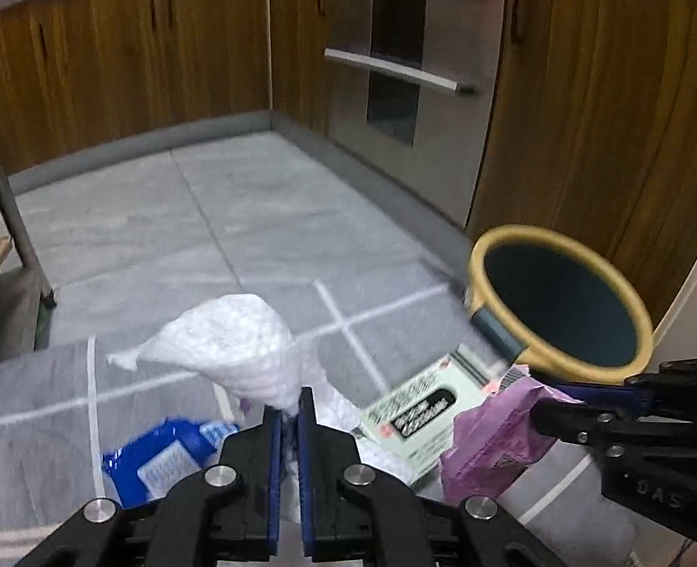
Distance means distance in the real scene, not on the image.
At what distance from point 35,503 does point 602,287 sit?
683mm

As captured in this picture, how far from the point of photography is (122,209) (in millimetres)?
981

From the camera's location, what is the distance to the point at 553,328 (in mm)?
550

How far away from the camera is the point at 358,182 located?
111.1 centimetres

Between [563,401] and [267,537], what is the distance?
0.526ft

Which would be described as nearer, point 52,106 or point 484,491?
point 484,491

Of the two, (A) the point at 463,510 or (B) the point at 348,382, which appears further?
(B) the point at 348,382

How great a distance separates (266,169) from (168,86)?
1.735 feet

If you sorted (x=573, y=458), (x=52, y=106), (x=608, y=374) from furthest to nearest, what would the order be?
(x=52, y=106) > (x=608, y=374) > (x=573, y=458)

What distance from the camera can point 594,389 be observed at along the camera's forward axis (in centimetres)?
16.4

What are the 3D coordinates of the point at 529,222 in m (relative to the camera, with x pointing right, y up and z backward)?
(0.323, 0.110, -0.626)

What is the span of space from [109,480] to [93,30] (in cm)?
141.3

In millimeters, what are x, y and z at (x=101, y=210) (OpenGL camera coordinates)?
(-733, 235, -978)

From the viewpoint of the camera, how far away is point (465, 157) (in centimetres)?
71.4

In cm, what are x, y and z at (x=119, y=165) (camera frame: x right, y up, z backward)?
(-85.5, 47.3, -123.9)

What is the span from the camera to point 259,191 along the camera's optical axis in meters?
1.095

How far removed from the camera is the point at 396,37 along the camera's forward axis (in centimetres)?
74.5

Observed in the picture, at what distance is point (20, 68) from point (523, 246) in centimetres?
154.7

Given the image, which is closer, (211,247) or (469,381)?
(469,381)

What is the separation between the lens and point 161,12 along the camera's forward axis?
999 mm

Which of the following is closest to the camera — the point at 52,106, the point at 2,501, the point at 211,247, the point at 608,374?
the point at 2,501

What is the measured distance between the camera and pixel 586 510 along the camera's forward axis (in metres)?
0.234

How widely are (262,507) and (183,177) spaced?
126.6cm
